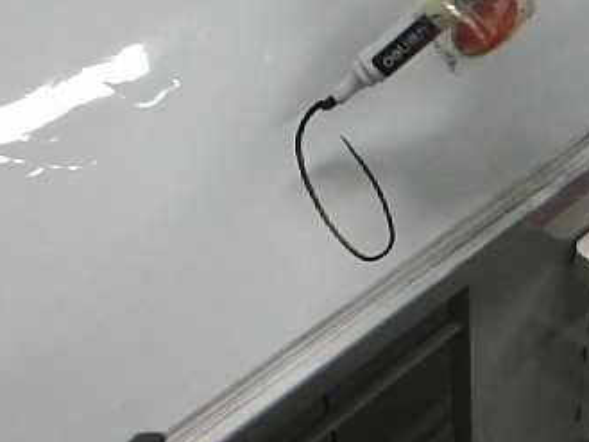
* **pixel (83, 340) depth estimate:** 36 centimeters
* **pixel (135, 77) depth estimate:** 36 centimeters
* **pixel (162, 417) depth estimate:** 37 centimeters
